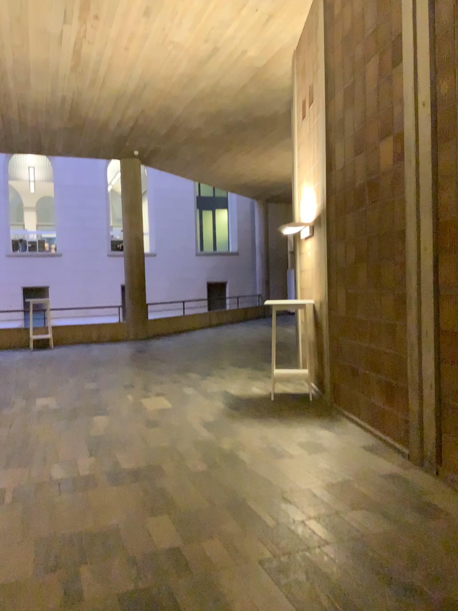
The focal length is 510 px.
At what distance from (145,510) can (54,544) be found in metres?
0.57

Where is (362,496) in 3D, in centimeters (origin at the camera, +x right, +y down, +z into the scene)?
(87, 127, 329)

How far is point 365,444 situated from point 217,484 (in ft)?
4.81

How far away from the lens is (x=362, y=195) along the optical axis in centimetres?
470

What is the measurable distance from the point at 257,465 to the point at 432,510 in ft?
4.21

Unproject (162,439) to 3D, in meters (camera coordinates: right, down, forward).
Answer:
(-0.58, 1.25, 4.52)

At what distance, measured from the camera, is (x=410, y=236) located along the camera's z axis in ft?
12.5

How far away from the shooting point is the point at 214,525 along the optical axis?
294cm

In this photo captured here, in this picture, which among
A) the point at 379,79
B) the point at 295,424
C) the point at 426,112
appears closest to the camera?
the point at 426,112

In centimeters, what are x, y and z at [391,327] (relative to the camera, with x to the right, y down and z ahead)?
(136, 23, 424)

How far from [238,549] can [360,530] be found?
71cm

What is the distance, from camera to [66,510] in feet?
10.4

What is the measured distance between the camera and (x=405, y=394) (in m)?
3.97

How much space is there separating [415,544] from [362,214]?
2.92 meters

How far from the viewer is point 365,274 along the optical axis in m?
4.75

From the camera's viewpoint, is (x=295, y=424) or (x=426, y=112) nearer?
(x=426, y=112)

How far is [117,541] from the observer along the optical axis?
277 cm

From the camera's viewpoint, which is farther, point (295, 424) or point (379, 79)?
point (295, 424)

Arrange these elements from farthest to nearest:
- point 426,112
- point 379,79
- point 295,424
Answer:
1. point 295,424
2. point 379,79
3. point 426,112

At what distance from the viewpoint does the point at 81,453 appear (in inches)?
165

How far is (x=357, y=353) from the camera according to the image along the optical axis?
4945 mm

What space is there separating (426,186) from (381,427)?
2098mm
